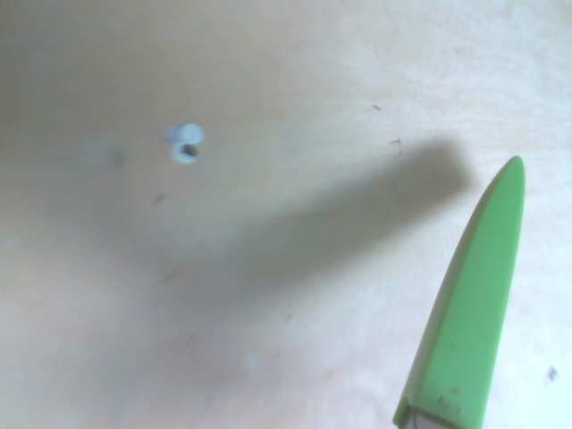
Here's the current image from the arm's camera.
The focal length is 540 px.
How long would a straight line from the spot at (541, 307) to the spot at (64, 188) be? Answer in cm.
20.7 cm.

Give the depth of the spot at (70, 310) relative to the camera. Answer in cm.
22.8 cm.

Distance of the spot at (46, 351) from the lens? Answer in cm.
22.8 cm.

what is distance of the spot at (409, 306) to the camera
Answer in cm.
23.0 cm.

